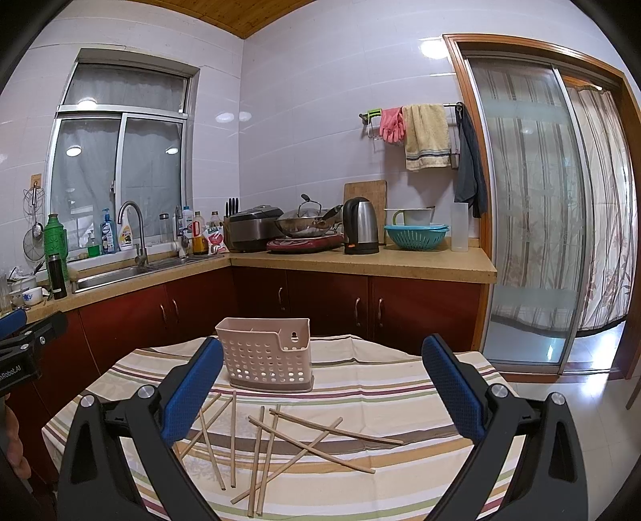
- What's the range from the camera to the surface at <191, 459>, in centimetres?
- It's about 26.5 cm away.
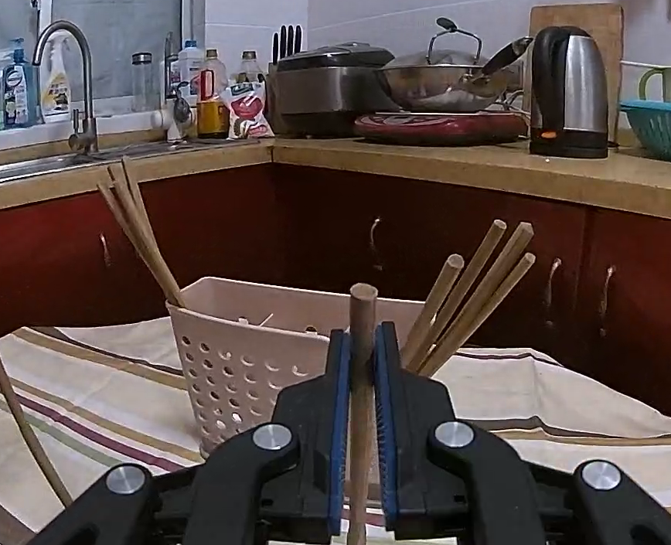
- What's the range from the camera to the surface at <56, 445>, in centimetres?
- It's about 37.2 cm away.
